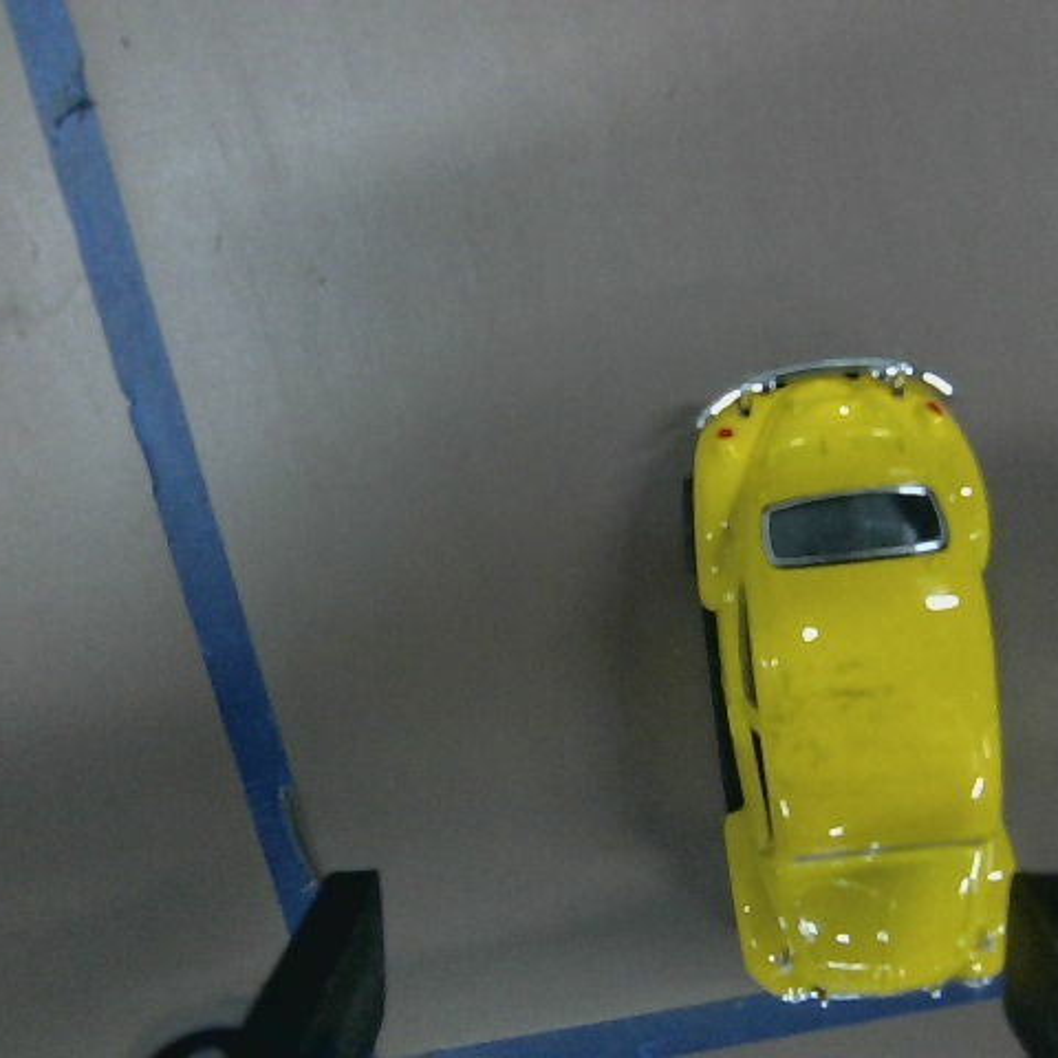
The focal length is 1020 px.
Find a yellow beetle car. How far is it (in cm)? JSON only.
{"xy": [854, 706], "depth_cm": 15.3}
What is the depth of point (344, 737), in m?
0.192
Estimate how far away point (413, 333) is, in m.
0.179
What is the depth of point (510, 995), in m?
0.199
